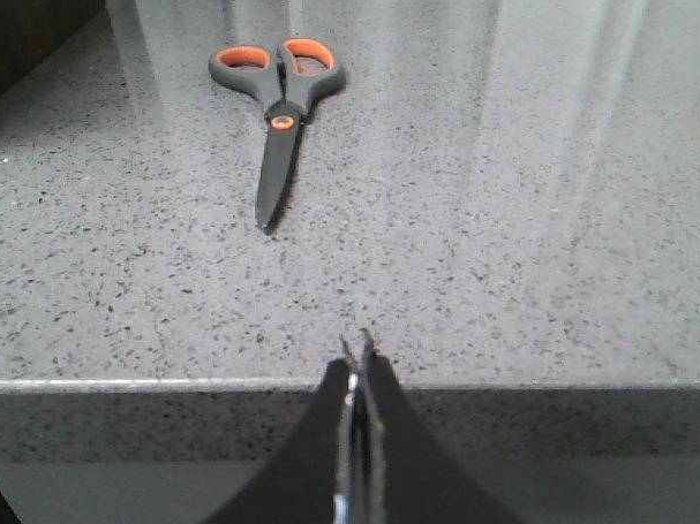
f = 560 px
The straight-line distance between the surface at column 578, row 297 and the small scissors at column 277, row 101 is 18.5 cm.
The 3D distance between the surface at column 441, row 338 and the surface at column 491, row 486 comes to 5.5 cm.
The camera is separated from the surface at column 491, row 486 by 19.2 cm.
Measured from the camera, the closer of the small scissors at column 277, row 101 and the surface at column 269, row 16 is the small scissors at column 277, row 101.
